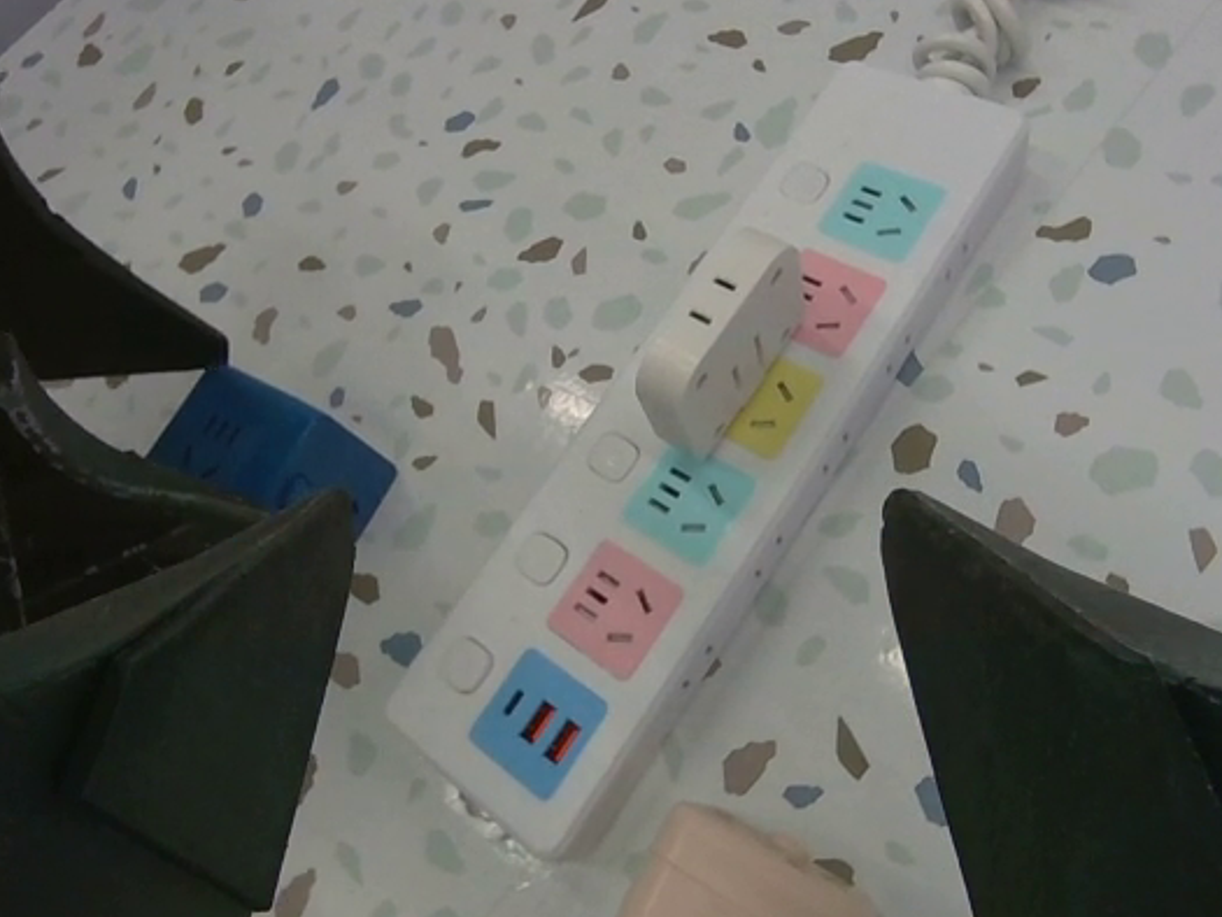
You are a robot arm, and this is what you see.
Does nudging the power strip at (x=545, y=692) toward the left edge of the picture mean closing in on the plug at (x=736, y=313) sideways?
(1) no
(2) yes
(1) no

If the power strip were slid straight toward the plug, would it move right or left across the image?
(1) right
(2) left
(1) right

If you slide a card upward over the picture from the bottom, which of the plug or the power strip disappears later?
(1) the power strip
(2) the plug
(2) the plug

